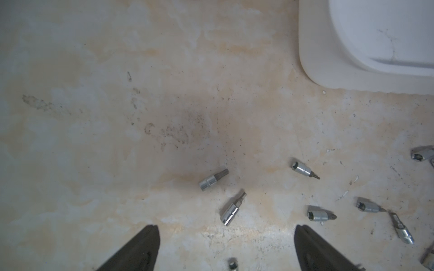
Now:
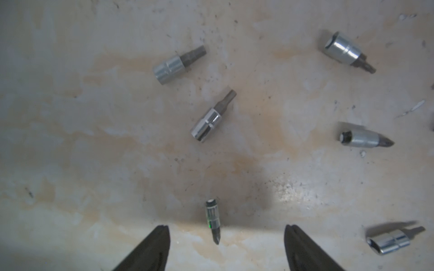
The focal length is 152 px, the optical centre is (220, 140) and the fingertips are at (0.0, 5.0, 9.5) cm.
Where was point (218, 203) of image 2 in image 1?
[237, 265]
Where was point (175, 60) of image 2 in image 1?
[212, 178]
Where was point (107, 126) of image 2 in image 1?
[163, 216]
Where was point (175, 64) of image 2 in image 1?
[212, 180]
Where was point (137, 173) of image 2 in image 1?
[180, 248]
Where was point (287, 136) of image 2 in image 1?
[277, 215]
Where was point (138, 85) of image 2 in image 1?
[186, 190]
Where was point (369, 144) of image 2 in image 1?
[323, 219]
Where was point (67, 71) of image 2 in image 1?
[140, 183]
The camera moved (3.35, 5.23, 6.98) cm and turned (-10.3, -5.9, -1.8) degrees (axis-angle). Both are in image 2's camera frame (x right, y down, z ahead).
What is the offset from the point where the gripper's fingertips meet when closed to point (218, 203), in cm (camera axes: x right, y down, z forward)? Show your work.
Same point in image 1: (237, 265)
Lens distortion: small
Corrected for the turn = (237, 265) rotated by (10.3, 5.9, 1.8) degrees = (247, 227)
Shift in x = 247 − 218 = 29 px
Pixels from centre = 247 − 220 = 27 px
Depth = (focal length × move right − pixels from centre × move ahead) ÷ shift = (152 × 3.35 − 27 × 6.98) ÷ 29 = (509.2 − 188.46) ÷ 29 = 320.74 ÷ 29 = 11.1 cm
Right of the camera ≈ -0.1 cm
Down from the camera ≈ 4.3 cm
Offset = (right, down, depth) − fingertips = (-0.1, 4.3, 11.1) − (0.0, 5.0, 9.5) = (-0.1, -0.7, 1.6) cm
Is that point where the fingertips would close? no
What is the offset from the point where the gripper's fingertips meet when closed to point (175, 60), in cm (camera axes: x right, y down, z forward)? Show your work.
Same point in image 1: (212, 178)
Lens distortion: small, but non-square pixels can throw off triangulation
Depth ≈ 9.0 cm
Right of the camera ≈ -2.7 cm
Down from the camera ≈ -4.4 cm
Offset = (right, down, depth) − fingertips = (-2.7, -4.4, 9.0) − (0.0, 5.0, 9.5) = (-2.7, -9.4, -0.5) cm
Is that point where the fingertips would close? no
